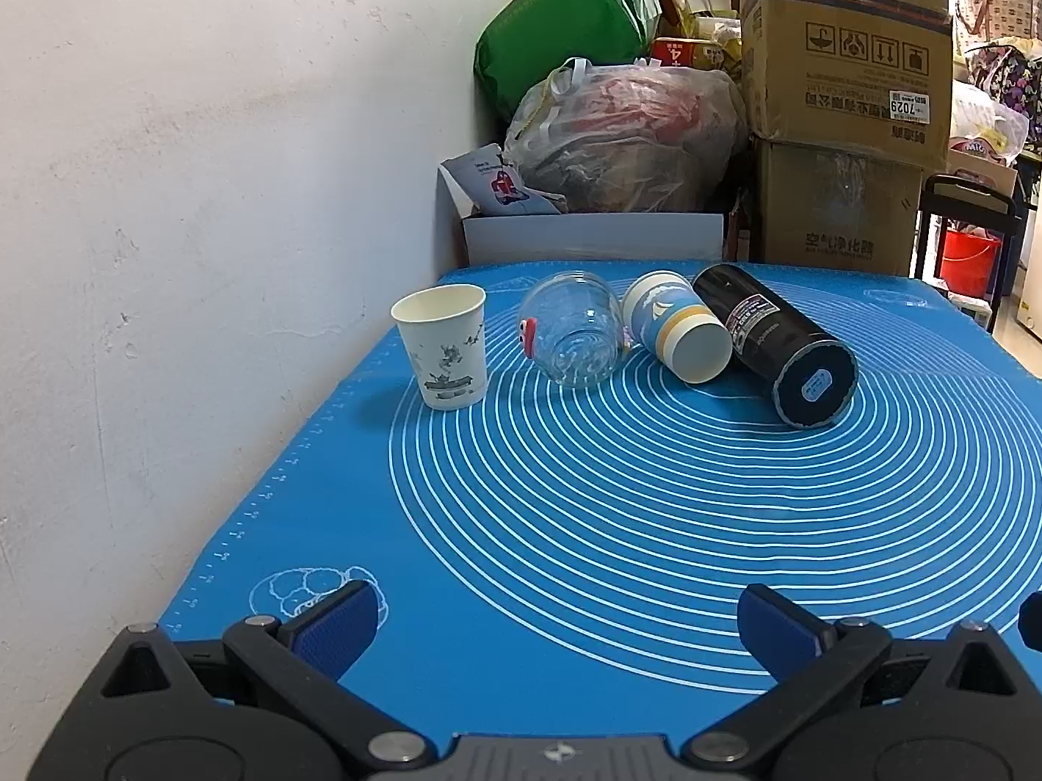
Which side of the frame, right or left, holds the black flask?
Right
Sliding the camera sideways to centre the black flask, which way should it move, right or left?
Right
